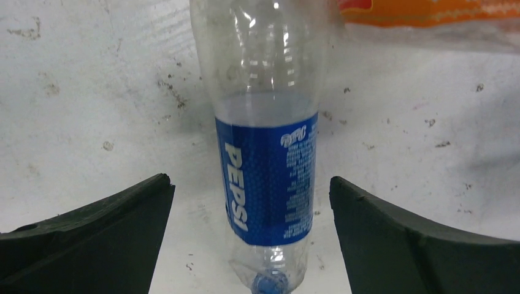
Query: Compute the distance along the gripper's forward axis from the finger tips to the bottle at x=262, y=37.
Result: 2.7 inches
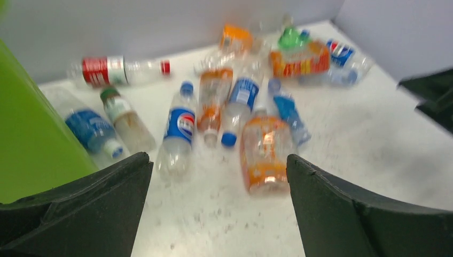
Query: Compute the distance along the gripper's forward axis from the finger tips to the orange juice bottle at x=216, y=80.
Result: 14.7 inches
